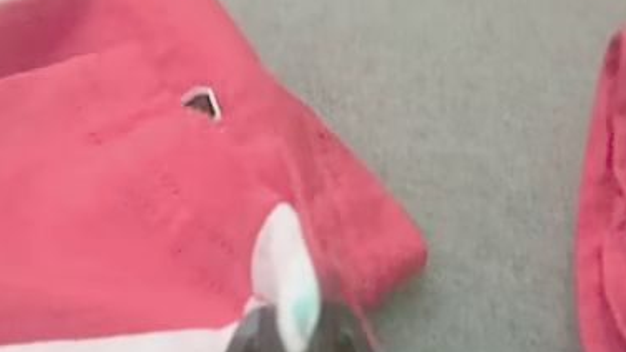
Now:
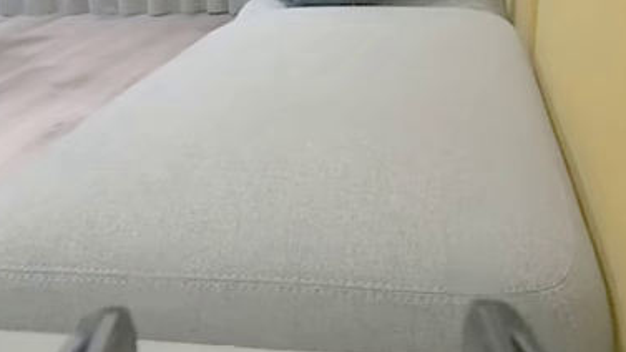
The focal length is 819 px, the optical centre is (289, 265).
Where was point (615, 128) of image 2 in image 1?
out of view
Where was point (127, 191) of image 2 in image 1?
out of view
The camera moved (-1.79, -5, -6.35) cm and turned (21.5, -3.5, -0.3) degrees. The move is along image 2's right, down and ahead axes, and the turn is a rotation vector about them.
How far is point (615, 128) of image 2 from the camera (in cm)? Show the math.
Match in image 1: out of view, so can't triangulate
Depth ≈ 66.7 cm
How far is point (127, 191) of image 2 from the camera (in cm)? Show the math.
Match in image 1: out of view, so can't triangulate
Depth ≈ 69.2 cm
